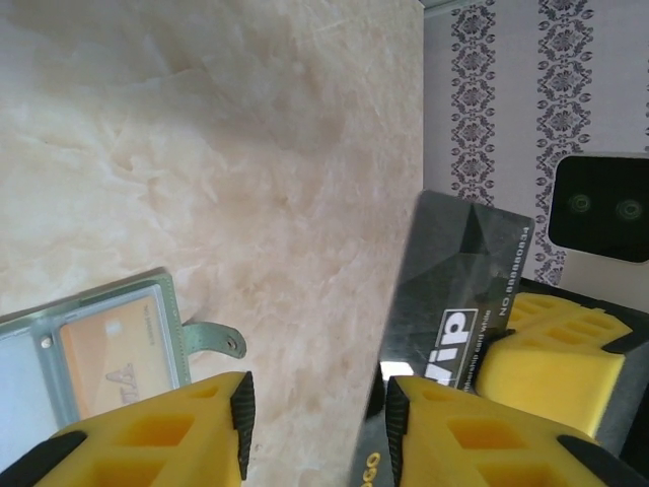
Looking through the camera, the spot at pixel (163, 132) is about 25.9 centimetres away.
The vector from the black credit card at (455, 293) to the spot at pixel (163, 132) has a length of 22.5 centimetres.
The estimated depth of the spot at pixel (282, 115) from the camera is 36.0 centimetres.
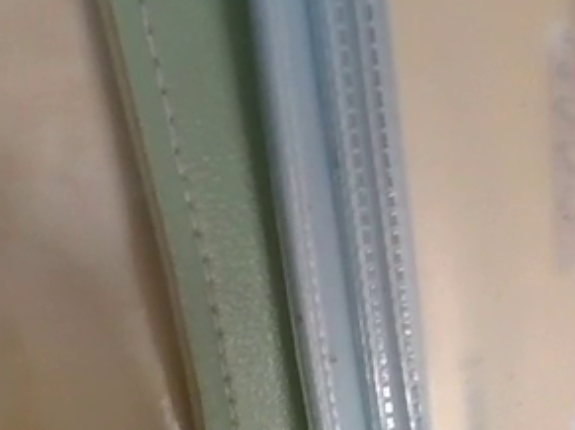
Looking through the camera, the tan card at (548, 137) is about 9.8 centimetres away.
The vector from the spot at pixel (368, 300) to the tan card at (548, 137) has a length of 3.0 centimetres.
The estimated depth of the spot at pixel (91, 70) from the camera is 7.6 centimetres.
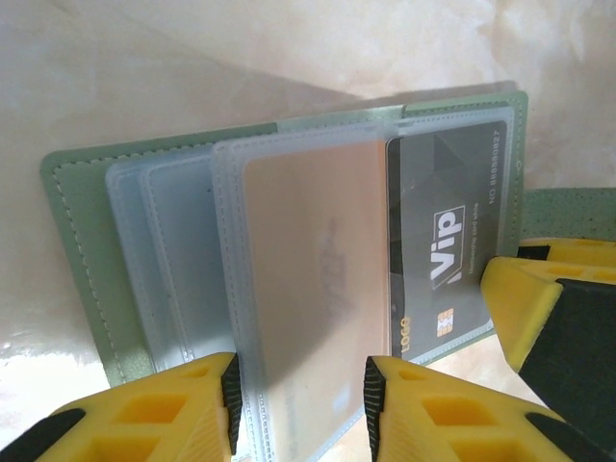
Looking through the camera, the black VIP card at (448, 221) is about 13.5 centimetres away.
The vector from the tan card at (308, 250) to the black VIP card at (448, 221) has a length of 6.2 centimetres.
The estimated depth of the tan card at (308, 250) from the camera is 10.0 centimetres.
